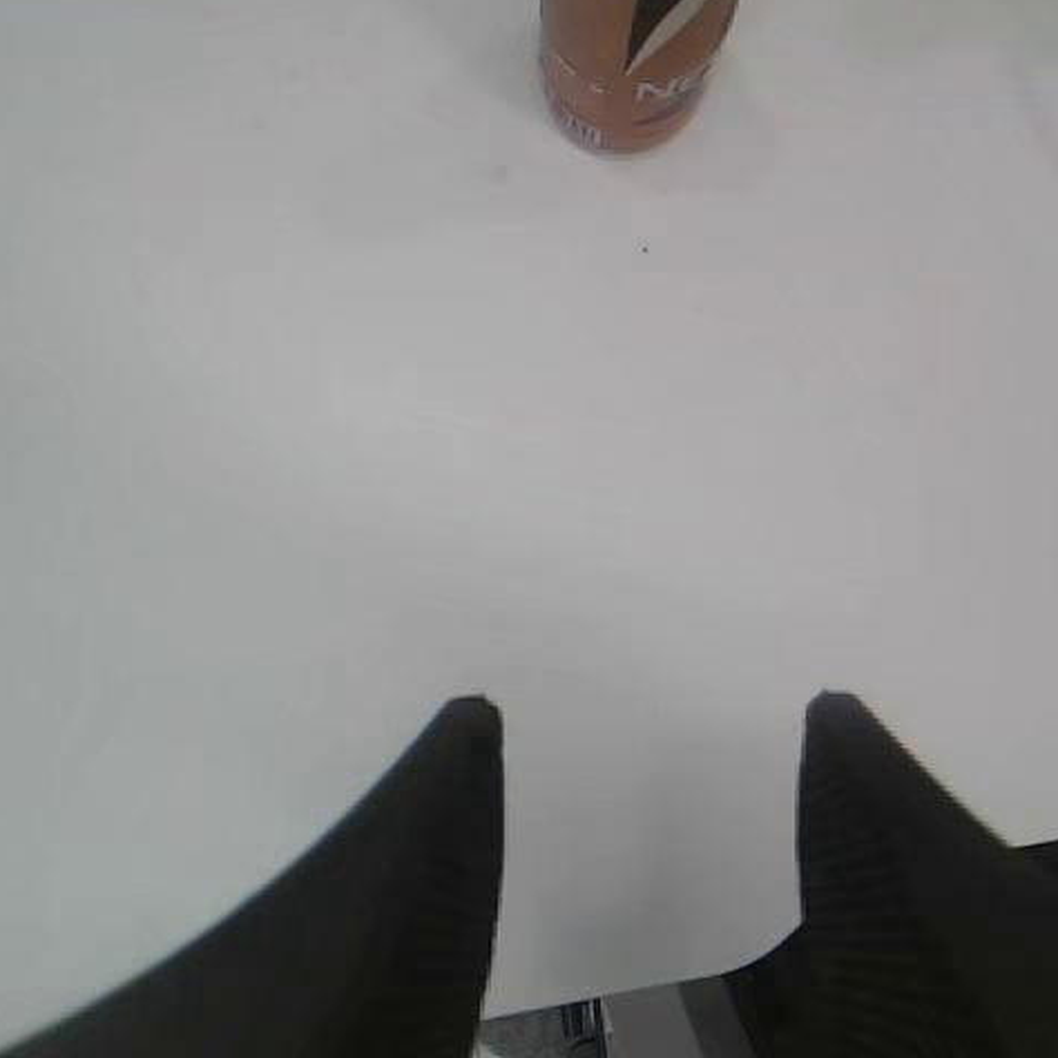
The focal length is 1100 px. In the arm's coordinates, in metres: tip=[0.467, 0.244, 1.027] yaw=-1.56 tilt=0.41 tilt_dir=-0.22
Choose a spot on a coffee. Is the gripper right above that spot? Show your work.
Coffee: at (637, 63)
Where the gripper would land: (566, 598)
Error right in the image ≈ 0.015 m
Error up in the image ≈ 0.156 m
Image right, in the arm's axes = (cos(yaw), sin(yaw)) = (cos(-1.56), sin(-1.56)) = (0.011, -1.000)
Image up, in the arm's axes = (-sin(yaw), cos(yaw)) = (1.000, 0.011)
Move = error right × image right + error up × image up = 0.015 × (0.011, -1.000) + 0.156 × (1.000, 0.011) = (0.156, -0.013) m
Goal = tip + move = (0.467, 0.244) + (0.156, -0.013) = (0.623, 0.231) m
Distance to move = √(0.156² + (-0.013)²) = 0.157 m
Lined up (within 0.02 m)? 0.157 ≥ 0.02, so no
